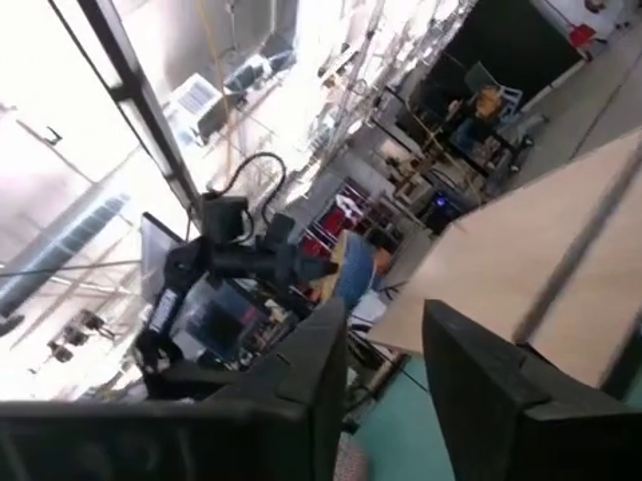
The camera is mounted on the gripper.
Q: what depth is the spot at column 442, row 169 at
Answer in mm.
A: 3490
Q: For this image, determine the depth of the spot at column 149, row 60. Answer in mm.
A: 2672
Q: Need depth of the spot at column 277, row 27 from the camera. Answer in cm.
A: 345.7
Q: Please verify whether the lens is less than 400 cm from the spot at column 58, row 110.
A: Yes.
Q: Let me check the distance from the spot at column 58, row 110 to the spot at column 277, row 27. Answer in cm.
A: 175.5
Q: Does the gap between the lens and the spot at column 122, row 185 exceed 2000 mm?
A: Yes.
